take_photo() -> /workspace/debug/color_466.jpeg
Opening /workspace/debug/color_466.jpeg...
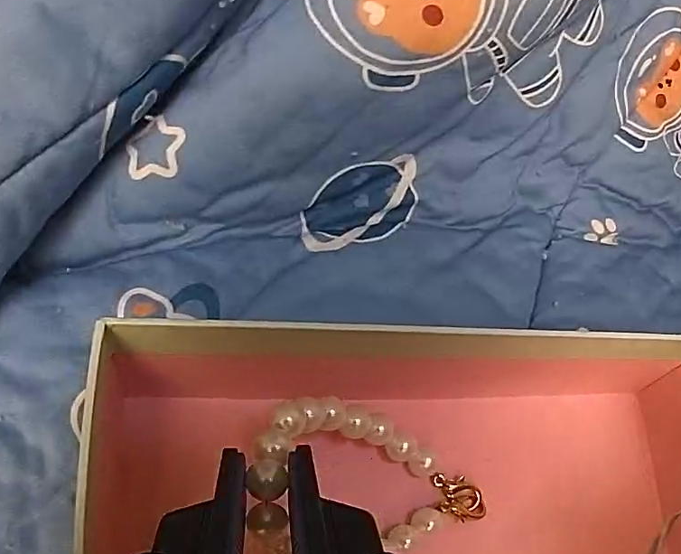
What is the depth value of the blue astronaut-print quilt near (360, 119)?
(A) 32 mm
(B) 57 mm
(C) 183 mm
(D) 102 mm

(C)

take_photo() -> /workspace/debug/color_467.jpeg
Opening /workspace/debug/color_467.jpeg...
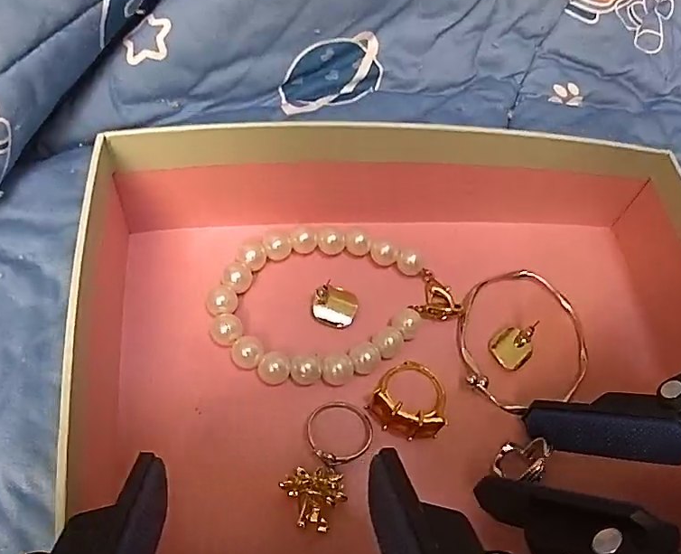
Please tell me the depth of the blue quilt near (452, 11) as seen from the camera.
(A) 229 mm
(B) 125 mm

(A)

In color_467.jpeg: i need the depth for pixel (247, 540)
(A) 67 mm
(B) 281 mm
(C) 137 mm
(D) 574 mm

(C)

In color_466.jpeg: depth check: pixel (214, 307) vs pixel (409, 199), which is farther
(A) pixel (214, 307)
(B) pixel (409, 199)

(B)

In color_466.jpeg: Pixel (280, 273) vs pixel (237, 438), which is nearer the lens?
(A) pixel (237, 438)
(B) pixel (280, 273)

(A)

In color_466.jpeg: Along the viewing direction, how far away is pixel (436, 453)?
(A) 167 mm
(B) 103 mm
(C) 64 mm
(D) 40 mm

(A)

